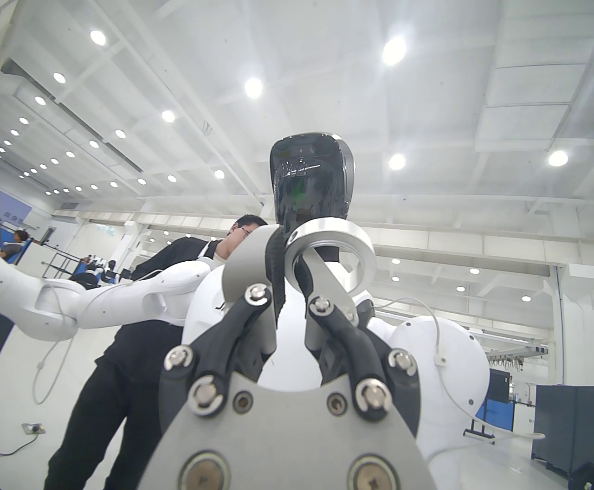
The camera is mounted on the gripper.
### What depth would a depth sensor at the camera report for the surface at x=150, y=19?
Roughly 2.62 meters.

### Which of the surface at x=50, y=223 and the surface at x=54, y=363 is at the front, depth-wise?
The surface at x=54, y=363.

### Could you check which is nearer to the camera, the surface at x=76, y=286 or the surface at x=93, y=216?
The surface at x=76, y=286.

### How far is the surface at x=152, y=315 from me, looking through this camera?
Roughly 0.48 meters.

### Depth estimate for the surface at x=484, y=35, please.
Roughly 2.12 meters.

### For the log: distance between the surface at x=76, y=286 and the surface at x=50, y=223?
Roughly 8.97 meters.

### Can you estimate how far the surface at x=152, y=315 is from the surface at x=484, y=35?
Roughly 3.87 meters.

